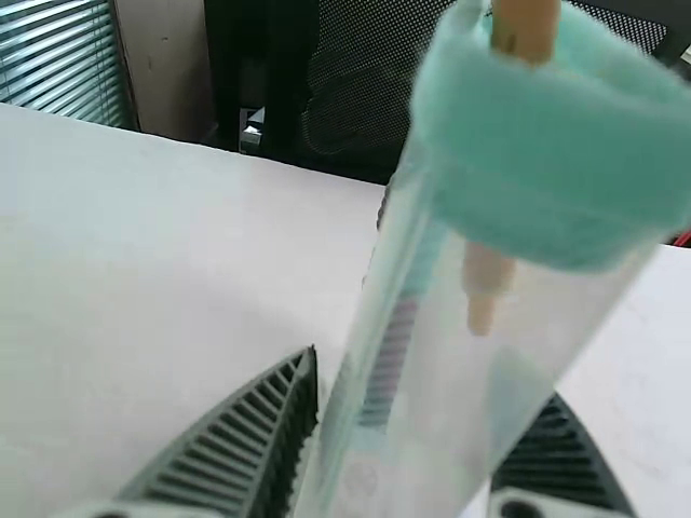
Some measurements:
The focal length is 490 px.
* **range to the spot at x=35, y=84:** 75.5 cm
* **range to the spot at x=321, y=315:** 31.9 cm
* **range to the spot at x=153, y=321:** 28.8 cm
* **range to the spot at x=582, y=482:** 8.6 cm
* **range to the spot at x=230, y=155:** 45.3 cm
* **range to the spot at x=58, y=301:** 28.6 cm
